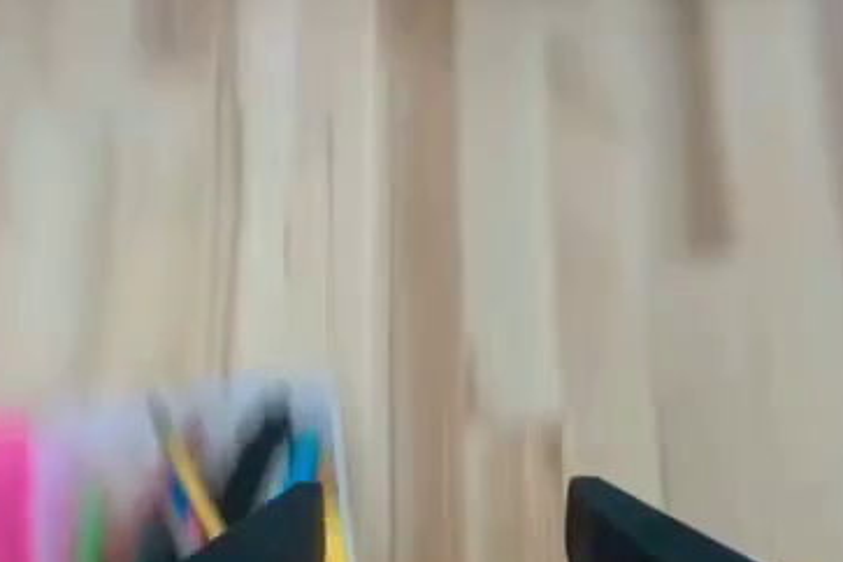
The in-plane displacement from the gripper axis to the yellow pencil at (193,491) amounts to 9.4 centimeters to the left and 10.3 centimeters down.
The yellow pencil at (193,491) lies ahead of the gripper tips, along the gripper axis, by 20.2 centimeters.
